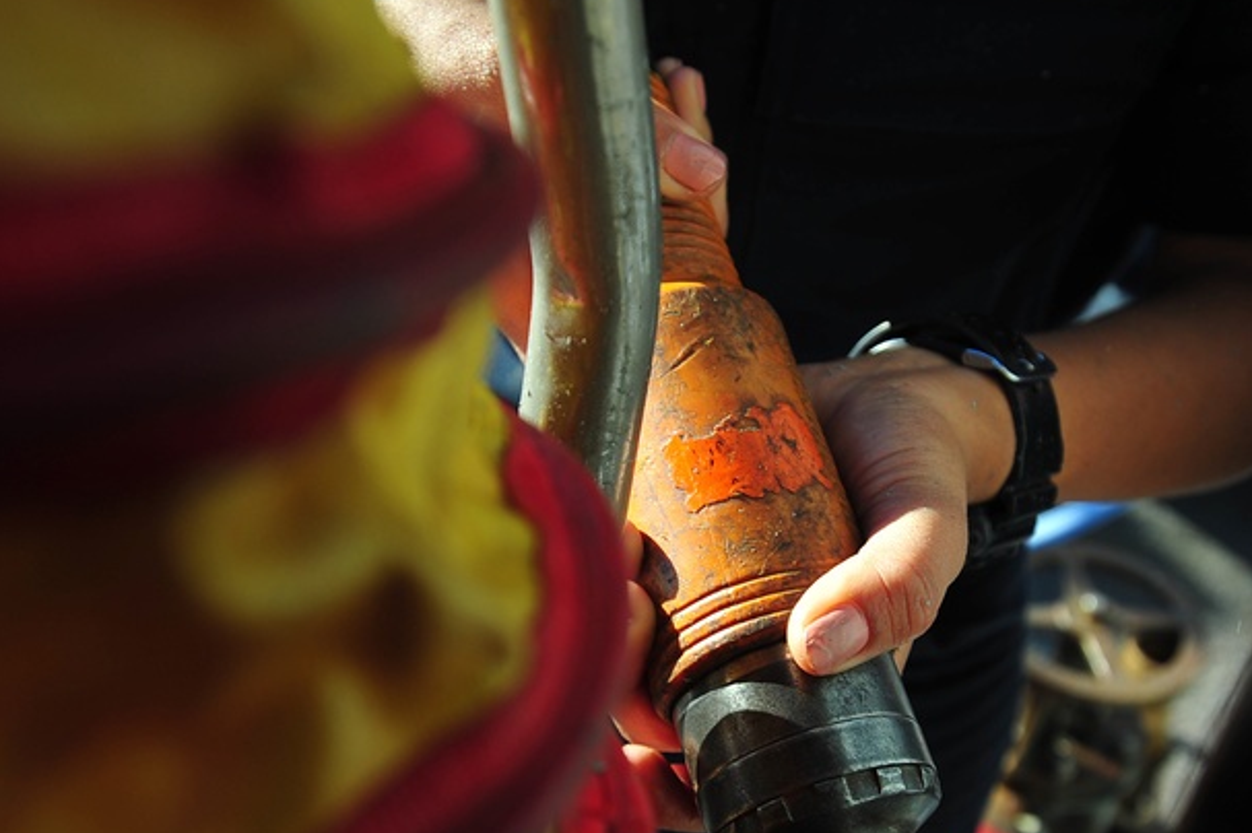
- Quick sanity check: the wristwatch more than 30 centimetres out from the camera?
- Yes
- Does point (27, 423) lie beyond 9 centimetres of the camera?
- Yes
- point (838, 751) vs point (73, 547), which is further away
- Looking at point (838, 751) and point (73, 547), the one further back is point (838, 751).
- From point (73, 547), how far is the wristwatch at (1026, 419)?
- The estimated distance from the wristwatch at (1026, 419) to point (73, 547) is 35.0 centimetres.
- How far does the camera sit from point (85, 147)?
- The camera is separated from point (85, 147) by 17.0 centimetres.
- Length of the straight line joining point (85, 147) and point (838, 751)?
- Taking depth into account, point (85, 147) and point (838, 751) are 21.8 centimetres apart.
